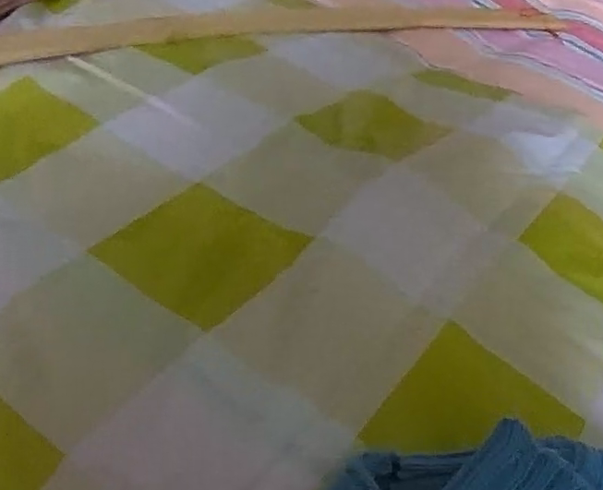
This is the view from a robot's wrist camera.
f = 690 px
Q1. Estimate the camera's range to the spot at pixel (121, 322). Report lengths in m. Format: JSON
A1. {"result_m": 0.202}

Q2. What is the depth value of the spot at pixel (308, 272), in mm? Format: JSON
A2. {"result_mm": 225}

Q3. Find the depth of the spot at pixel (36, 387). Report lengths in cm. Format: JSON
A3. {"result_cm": 18.2}

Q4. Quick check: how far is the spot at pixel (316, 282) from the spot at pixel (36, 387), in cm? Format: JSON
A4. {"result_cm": 9.2}

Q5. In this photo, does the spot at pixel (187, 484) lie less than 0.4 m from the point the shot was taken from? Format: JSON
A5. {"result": true}

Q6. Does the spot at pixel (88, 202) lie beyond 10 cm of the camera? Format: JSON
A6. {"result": true}

